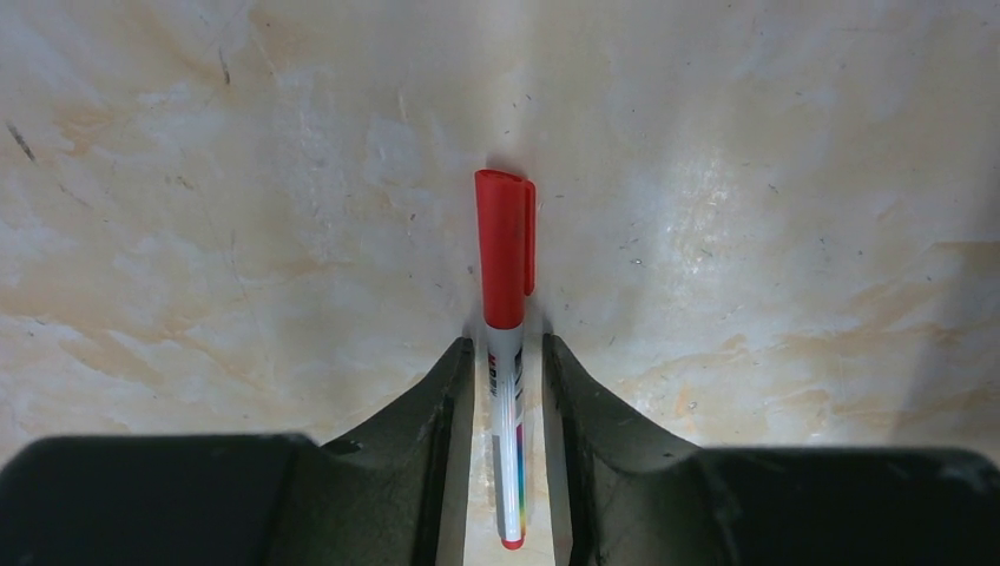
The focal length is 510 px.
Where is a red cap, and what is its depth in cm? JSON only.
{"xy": [505, 191], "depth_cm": 12.2}
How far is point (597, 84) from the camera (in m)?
0.116
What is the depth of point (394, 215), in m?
0.132
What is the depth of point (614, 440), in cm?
7.9
